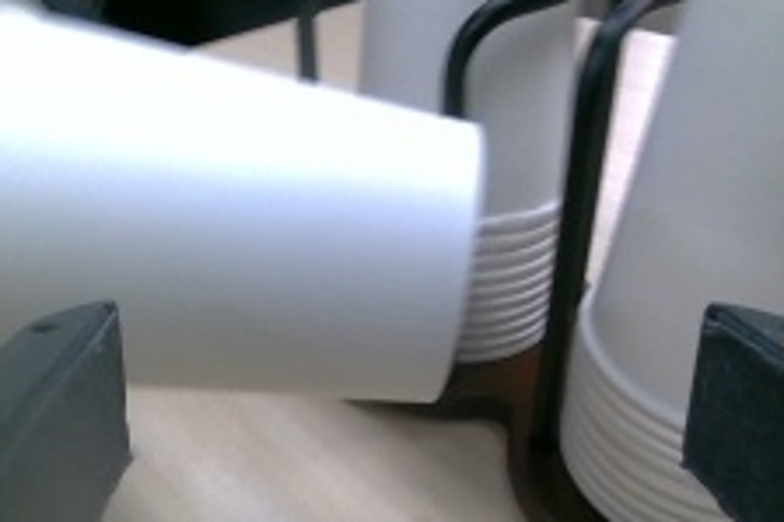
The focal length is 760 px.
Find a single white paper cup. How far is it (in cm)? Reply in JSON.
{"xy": [194, 229], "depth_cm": 12.9}
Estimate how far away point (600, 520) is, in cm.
19.4
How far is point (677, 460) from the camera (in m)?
0.168
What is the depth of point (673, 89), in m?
0.150
